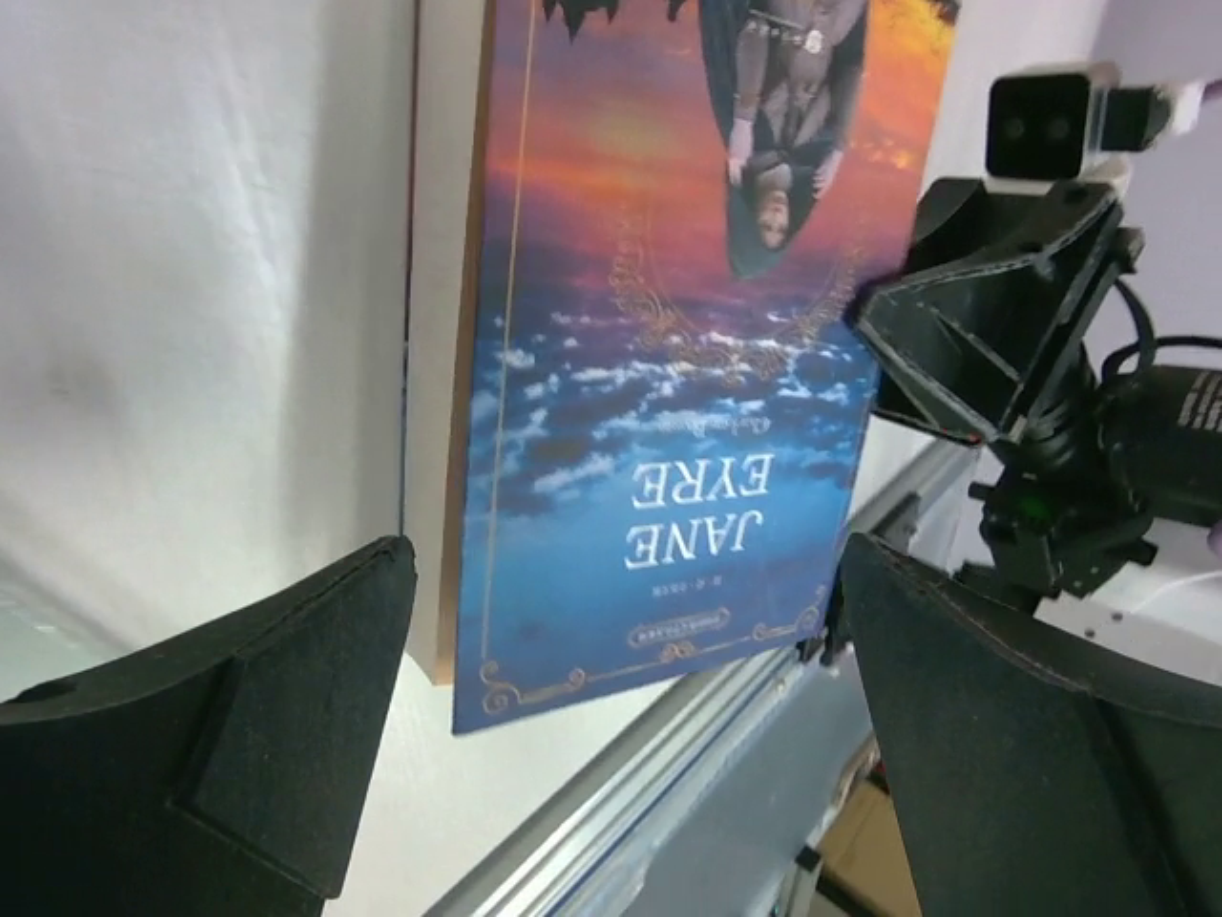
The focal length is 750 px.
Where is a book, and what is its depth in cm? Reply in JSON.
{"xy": [697, 170], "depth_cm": 18.1}
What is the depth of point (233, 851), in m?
0.083
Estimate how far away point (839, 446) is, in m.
0.243
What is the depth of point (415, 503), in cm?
20.5
